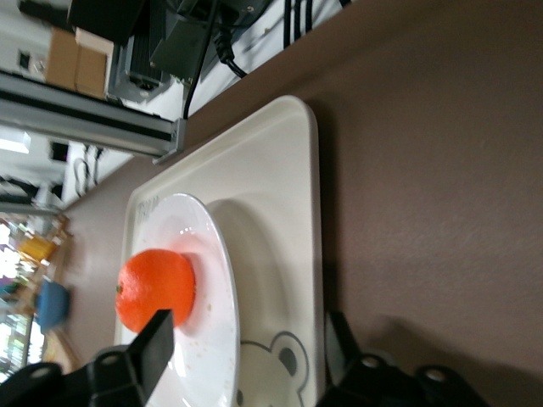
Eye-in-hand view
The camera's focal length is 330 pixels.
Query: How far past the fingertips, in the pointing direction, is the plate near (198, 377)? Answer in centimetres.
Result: That'd be 6.5 cm.
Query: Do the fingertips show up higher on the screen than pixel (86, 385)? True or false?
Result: True.
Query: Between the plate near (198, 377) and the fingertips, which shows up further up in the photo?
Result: The fingertips are further up in the photo.
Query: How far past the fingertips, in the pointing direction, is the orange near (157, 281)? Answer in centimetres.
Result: That'd be 7.3 cm.
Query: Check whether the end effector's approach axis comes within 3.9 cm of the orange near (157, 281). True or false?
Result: false
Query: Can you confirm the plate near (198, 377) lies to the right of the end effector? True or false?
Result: false
